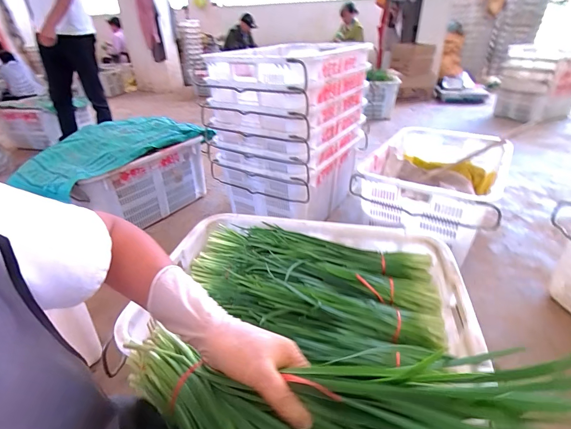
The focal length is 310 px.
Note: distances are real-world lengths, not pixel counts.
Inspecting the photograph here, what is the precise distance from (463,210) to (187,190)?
1170 millimetres

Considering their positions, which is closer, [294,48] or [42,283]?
[42,283]

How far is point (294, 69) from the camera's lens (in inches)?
34.77

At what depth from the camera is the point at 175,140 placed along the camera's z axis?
1.343 meters

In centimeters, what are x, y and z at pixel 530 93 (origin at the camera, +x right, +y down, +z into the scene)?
(175.2, -86.5, 219.5)

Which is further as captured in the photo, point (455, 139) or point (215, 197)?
point (215, 197)

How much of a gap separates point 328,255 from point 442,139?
950mm

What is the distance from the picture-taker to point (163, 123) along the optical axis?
4.714ft

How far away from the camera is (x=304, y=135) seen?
1.020m

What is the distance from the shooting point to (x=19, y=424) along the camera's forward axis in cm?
20.4

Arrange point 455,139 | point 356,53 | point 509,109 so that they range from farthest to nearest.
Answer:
1. point 509,109
2. point 455,139
3. point 356,53

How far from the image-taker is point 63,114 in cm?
181.6

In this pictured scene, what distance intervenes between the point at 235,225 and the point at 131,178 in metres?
0.607

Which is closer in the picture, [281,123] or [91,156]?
[281,123]

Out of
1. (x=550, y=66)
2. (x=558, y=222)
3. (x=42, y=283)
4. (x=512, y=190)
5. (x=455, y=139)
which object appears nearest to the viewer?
(x=42, y=283)

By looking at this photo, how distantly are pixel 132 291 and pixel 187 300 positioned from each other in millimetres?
105

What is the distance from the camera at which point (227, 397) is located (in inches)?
12.00

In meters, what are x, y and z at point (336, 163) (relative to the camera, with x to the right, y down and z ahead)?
(0.212, -0.213, 1.277)

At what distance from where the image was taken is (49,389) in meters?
0.232

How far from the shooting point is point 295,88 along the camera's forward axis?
0.901m

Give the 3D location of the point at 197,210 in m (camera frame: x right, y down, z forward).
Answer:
(-0.430, -0.021, 1.479)

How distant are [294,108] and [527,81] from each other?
7.118ft

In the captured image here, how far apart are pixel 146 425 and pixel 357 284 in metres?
0.493
